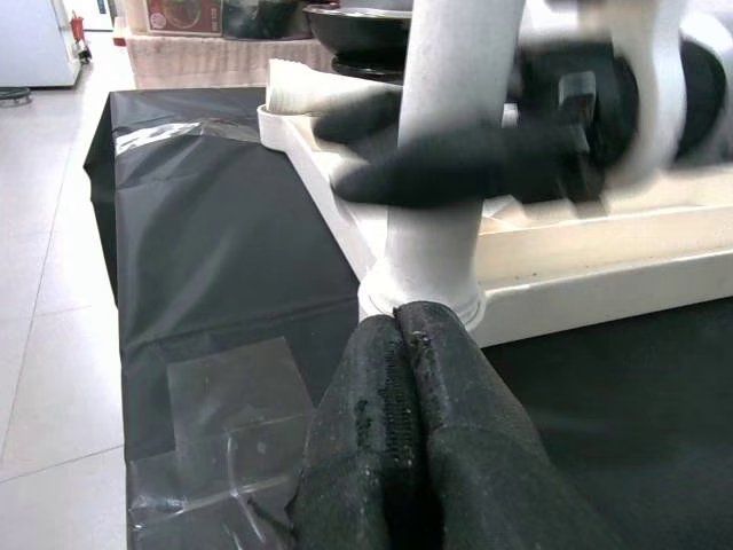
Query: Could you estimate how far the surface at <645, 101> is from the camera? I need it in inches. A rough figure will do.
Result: about 5 in
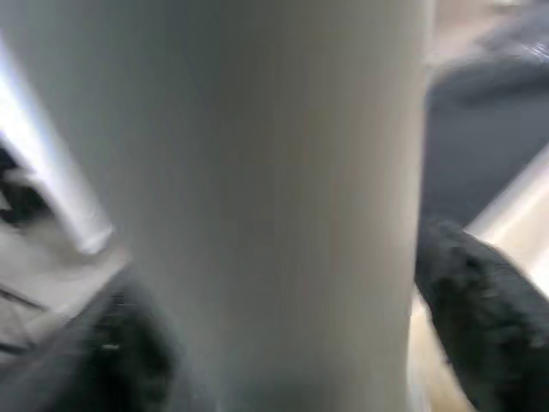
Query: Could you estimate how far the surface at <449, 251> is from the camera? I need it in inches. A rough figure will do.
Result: about 3 in
